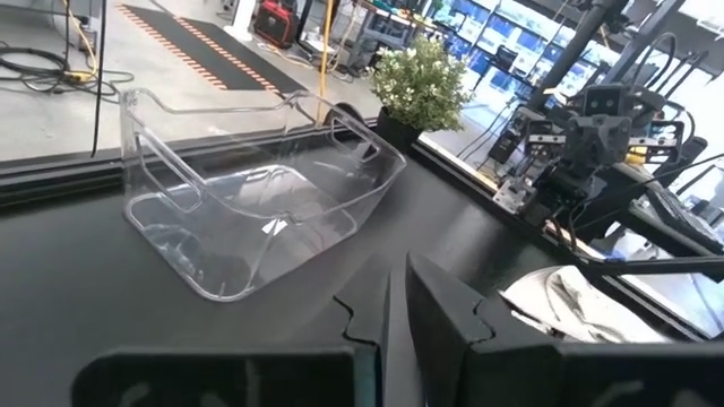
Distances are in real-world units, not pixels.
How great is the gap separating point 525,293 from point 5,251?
1.796 feet

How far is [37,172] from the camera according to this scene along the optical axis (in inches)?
11.88

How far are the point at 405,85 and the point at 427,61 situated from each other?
0.160 feet

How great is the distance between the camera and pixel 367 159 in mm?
456

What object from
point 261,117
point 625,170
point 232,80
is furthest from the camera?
point 232,80

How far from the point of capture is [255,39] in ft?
13.535

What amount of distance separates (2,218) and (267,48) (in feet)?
14.040

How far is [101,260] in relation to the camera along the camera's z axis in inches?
11.20

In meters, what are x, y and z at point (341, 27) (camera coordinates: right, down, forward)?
(-0.282, -2.120, 4.299)

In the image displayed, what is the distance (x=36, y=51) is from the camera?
6.645 ft

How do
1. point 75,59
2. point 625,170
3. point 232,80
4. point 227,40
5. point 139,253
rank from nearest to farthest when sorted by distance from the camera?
point 139,253 < point 625,170 < point 75,59 < point 232,80 < point 227,40

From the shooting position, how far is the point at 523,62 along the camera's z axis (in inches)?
162.50

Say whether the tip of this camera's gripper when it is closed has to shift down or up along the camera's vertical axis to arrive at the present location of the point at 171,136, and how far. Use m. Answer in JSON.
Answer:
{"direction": "up", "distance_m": 0.088}

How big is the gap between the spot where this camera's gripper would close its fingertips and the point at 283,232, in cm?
19.1

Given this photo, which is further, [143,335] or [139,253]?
[139,253]

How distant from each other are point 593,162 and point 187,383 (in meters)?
0.584

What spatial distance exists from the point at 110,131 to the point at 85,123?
10.8cm

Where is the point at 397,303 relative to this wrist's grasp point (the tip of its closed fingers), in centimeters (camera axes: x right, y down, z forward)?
(2.5, 8.4, 28.3)

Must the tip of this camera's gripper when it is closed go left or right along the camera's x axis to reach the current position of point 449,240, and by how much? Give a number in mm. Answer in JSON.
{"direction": "right", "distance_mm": 119}

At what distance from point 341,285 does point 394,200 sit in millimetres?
238

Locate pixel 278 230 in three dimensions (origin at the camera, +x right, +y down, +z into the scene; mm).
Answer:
(-65, 17, 278)

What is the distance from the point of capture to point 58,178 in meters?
0.308

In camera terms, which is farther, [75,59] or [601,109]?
[75,59]

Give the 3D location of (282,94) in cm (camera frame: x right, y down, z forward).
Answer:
(-71.9, -98.4, 317.9)

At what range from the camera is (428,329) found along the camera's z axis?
3.20 inches

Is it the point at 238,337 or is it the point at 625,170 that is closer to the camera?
the point at 238,337

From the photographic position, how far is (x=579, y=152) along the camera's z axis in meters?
0.501
